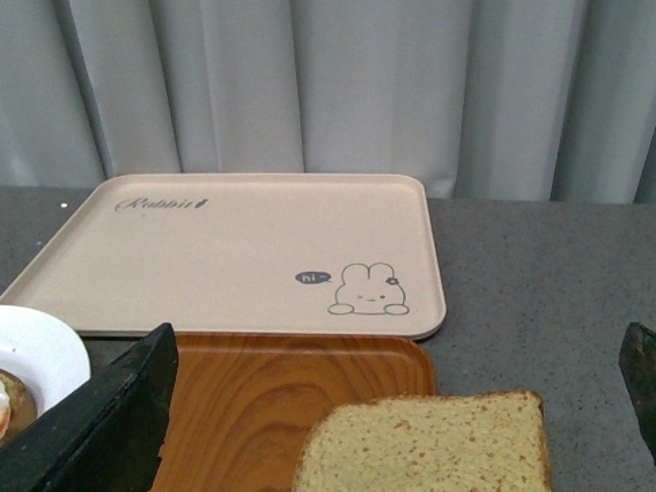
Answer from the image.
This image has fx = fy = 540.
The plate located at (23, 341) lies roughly 392 mm from the fingertips.
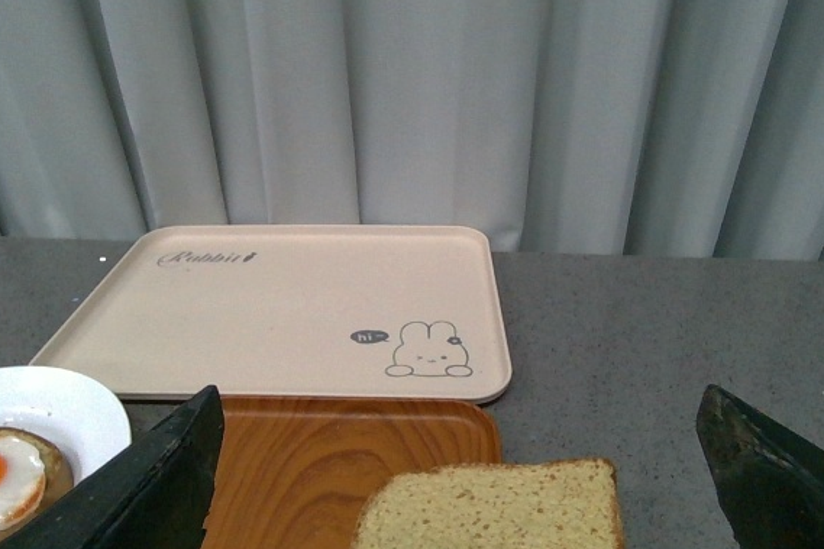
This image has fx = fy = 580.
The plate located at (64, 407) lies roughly 387 mm from the fingertips.
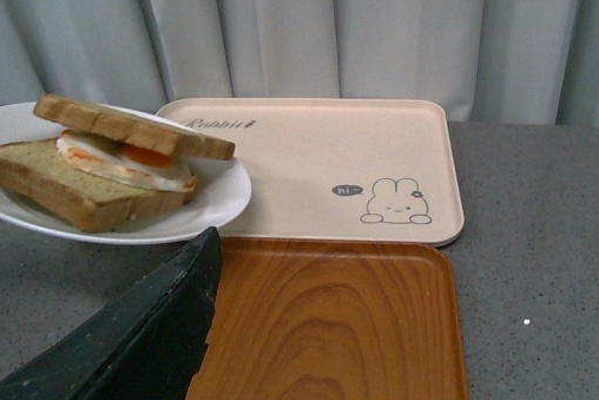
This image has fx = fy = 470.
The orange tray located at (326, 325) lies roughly 284 mm from the fingertips.
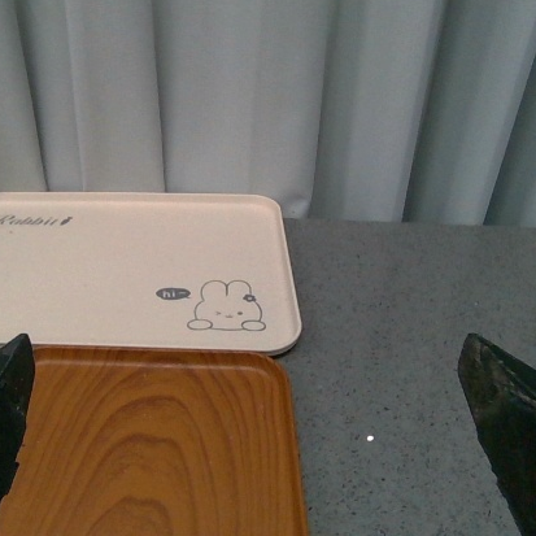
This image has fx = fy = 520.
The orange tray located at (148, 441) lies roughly 284 mm from the fingertips.
